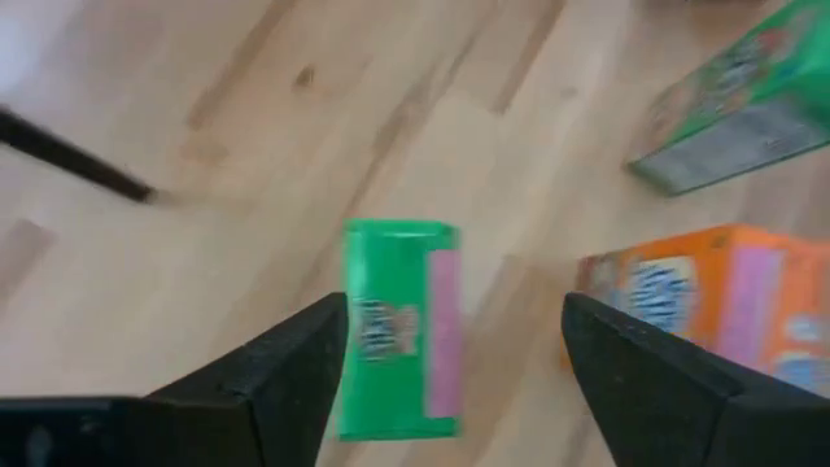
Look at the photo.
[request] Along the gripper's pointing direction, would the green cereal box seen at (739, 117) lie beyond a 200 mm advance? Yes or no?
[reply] no
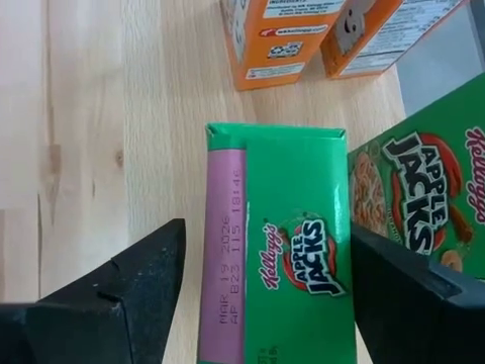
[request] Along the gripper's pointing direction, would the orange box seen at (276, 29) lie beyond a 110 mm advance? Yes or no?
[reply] no
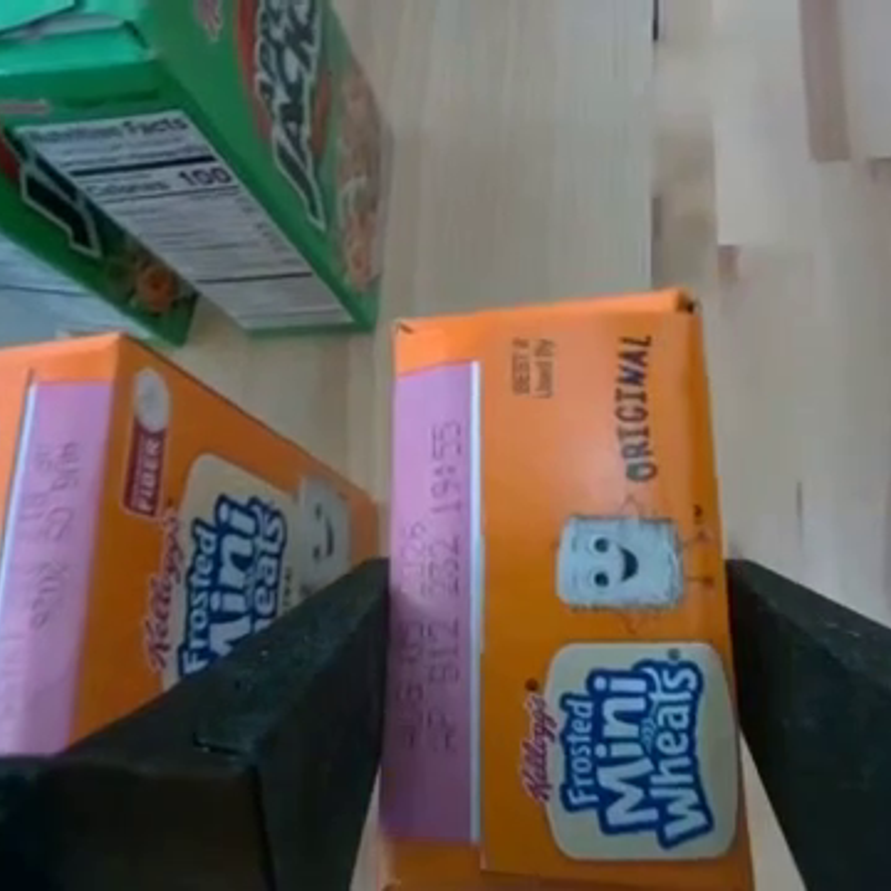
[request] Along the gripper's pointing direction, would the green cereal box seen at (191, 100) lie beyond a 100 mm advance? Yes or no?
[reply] no
